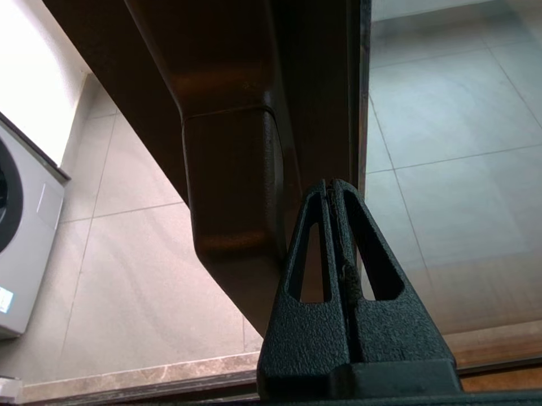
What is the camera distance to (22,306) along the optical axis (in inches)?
50.00

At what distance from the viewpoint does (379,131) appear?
4.522 feet

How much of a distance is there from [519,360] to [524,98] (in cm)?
98.6

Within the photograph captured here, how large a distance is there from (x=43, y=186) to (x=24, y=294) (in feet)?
1.305

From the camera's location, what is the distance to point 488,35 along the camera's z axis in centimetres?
150.7

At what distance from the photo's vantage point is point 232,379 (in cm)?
106.2

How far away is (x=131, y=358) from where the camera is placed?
120.2cm

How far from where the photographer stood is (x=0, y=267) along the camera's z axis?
118.6 cm

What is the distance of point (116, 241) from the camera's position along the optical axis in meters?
1.413

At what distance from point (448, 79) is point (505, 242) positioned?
707 millimetres

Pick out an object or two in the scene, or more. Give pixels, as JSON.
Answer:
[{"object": "handle", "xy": [232, 185]}]

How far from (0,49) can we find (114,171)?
55.0 cm

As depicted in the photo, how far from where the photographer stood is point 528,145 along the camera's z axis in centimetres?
125.8

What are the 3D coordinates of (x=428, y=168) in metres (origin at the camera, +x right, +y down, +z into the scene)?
(0.572, -0.125, 1.272)

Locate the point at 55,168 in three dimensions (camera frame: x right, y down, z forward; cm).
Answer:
(-86.5, -13.9, 152.3)
